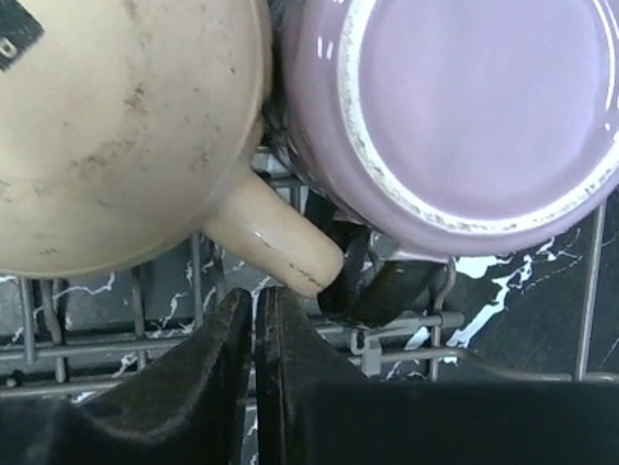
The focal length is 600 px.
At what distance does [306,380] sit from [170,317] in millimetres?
144

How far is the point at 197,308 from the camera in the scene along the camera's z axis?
8.33 inches

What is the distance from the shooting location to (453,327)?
0.808ft

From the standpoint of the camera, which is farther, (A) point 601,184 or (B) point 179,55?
(A) point 601,184

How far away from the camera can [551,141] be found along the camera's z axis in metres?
0.131

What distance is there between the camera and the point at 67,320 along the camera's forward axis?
209mm

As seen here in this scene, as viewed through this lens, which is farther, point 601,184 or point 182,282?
point 182,282

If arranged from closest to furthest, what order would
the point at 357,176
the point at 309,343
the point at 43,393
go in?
the point at 309,343, the point at 357,176, the point at 43,393

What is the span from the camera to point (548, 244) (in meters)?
0.250

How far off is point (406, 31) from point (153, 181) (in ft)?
0.190

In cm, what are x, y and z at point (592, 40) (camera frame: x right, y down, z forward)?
(6.0, -4.1, 12.8)

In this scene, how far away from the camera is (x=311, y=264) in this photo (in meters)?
0.148

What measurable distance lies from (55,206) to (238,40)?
4.7 cm

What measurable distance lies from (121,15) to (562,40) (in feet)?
0.293

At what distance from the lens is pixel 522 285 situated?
0.251m

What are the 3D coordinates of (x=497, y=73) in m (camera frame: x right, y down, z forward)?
(0.039, -0.033, 0.125)

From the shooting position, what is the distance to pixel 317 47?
12.0 centimetres

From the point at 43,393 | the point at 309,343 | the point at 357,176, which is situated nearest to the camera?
the point at 309,343

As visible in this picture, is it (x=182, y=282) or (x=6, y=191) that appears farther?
(x=182, y=282)

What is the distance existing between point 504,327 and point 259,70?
17.4cm

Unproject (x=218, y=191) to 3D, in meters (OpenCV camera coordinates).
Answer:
(-0.020, -0.009, 0.129)

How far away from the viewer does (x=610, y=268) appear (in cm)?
25.9

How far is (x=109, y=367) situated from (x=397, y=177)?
14.4 centimetres
